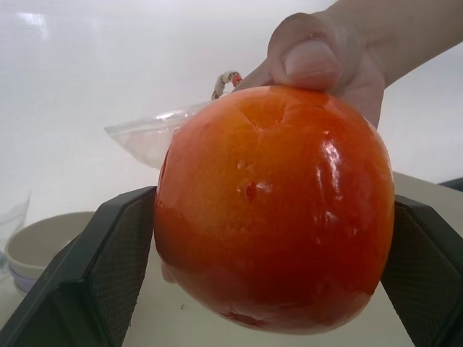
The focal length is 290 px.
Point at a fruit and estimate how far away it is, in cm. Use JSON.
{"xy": [275, 210], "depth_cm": 6.4}
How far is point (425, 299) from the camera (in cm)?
6.9
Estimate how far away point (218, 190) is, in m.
0.068
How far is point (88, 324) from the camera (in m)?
0.061
